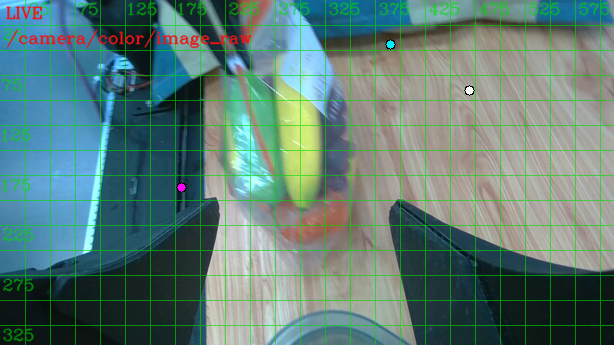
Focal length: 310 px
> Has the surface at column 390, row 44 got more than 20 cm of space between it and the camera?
yep
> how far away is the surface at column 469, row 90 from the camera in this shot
43.8 cm
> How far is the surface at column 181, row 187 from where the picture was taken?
43.9 cm
